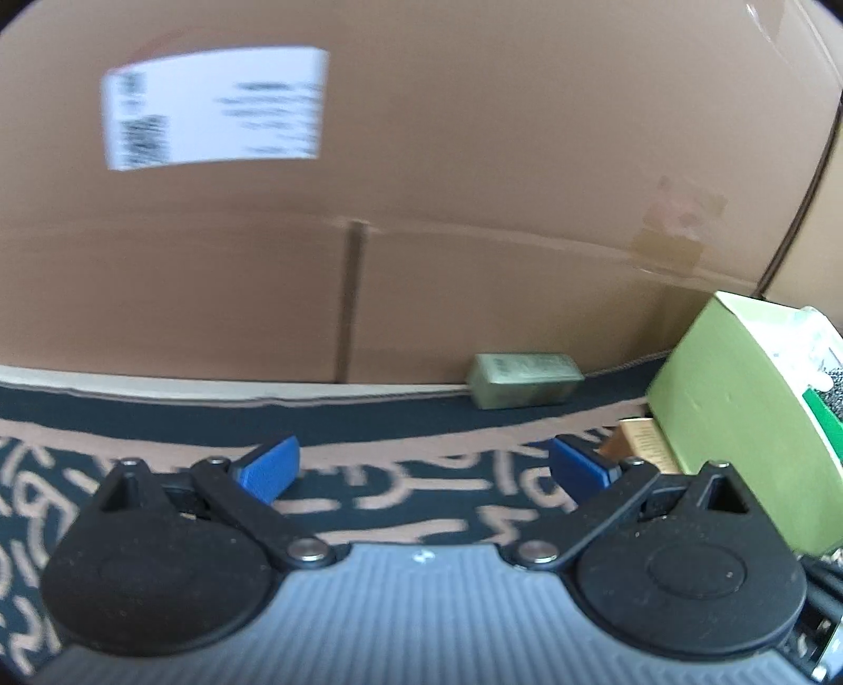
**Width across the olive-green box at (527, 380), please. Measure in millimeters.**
36 mm.

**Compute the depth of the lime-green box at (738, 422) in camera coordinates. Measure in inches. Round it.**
7 in.

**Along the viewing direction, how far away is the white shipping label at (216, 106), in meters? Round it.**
0.11 m.

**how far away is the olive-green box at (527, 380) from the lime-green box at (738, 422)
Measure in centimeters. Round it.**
15 cm.

